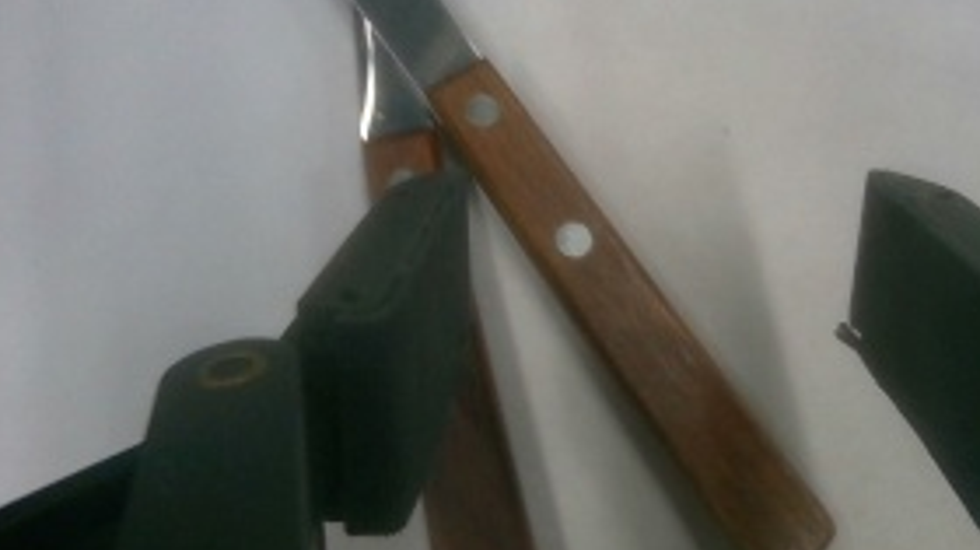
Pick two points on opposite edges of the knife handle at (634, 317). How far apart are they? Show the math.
Actual size: about 1.3 cm
Edge pixels: (595, 345), (664, 297)
Size in the image = sqrt((664 - 595)^2 + (345 - 297)^2) = 84 px
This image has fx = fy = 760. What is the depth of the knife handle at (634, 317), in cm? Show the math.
Depth = focal length * actual size / size in the image = 760 * 1.3 / 84 = 11.8 cm
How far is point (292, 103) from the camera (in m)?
0.142
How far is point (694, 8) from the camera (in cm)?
14.9
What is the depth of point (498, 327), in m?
0.132
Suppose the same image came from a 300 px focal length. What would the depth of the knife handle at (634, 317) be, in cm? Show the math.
Depth = focal length * actual size / size in the image = 300 * 1.3 / 84 = 4.6 cm
